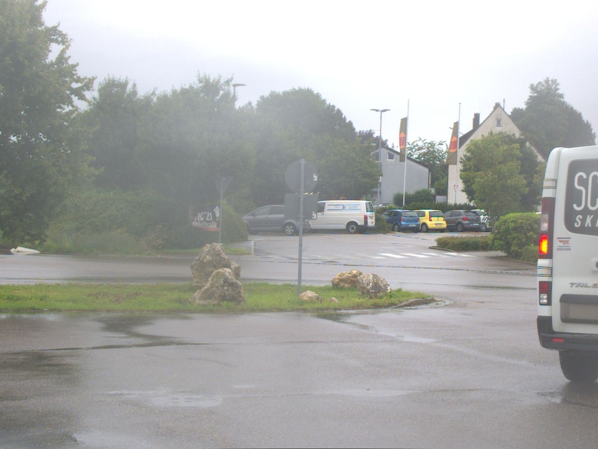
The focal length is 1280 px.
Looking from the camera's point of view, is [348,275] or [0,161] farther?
[348,275]

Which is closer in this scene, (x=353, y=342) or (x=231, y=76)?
(x=353, y=342)

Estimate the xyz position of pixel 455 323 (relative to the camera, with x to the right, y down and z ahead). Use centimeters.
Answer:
(204, 128, 1676)

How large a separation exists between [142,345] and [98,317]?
4.54 metres

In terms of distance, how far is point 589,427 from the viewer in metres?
8.91

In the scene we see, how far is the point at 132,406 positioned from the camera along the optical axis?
9.22 meters

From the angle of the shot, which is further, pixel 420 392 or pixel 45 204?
pixel 45 204

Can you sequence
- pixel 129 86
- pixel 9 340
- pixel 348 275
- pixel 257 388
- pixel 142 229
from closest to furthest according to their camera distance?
pixel 257 388 < pixel 9 340 < pixel 348 275 < pixel 142 229 < pixel 129 86

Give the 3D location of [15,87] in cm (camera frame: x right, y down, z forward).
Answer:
(-462, -222, 2093)

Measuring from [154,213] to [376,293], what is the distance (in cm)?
3003

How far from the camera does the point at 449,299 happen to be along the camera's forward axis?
2237 centimetres

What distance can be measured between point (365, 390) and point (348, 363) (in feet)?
5.48

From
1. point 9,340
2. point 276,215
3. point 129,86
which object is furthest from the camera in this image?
point 276,215

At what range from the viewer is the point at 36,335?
13.9 m

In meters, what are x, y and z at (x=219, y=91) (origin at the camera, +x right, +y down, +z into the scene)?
(-3.01, -5.02, 48.61)

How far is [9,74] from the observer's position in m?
20.8

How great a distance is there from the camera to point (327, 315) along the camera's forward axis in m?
18.9

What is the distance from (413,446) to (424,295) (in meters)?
14.4

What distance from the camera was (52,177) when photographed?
859 inches

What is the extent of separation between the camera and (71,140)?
2293 cm

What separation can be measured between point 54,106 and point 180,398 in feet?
41.6

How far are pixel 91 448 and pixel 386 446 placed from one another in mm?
1821

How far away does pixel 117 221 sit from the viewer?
49626 mm
